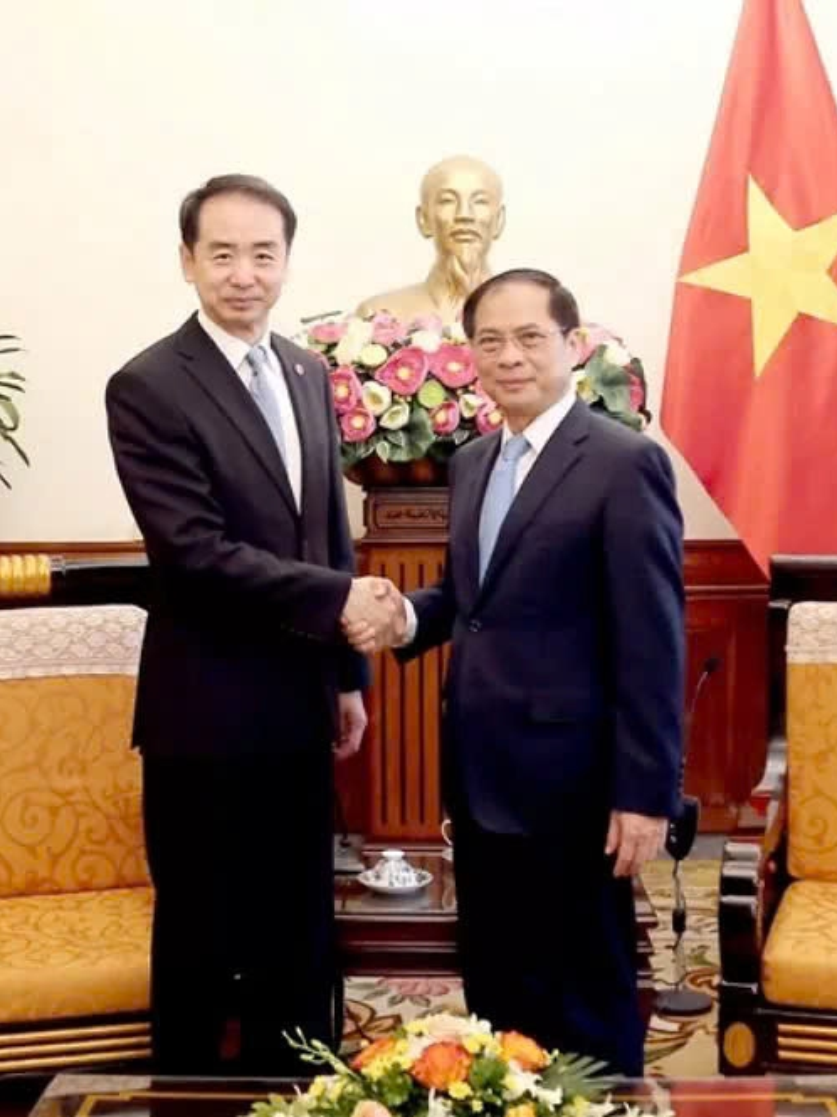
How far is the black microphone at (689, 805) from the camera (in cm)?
234.8
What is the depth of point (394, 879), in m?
2.836
